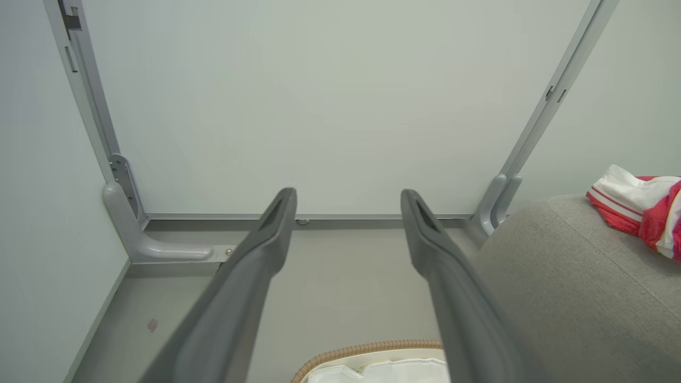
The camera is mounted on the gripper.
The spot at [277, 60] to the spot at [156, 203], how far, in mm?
approx 438 mm
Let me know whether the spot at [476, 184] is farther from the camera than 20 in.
yes
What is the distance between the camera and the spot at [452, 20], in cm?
Roughly 50.2 cm.
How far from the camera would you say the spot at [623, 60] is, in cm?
Maybe 62.5 cm.
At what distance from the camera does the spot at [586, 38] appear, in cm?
The depth is 58.1 cm.
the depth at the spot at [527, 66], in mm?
Approximately 592 mm.
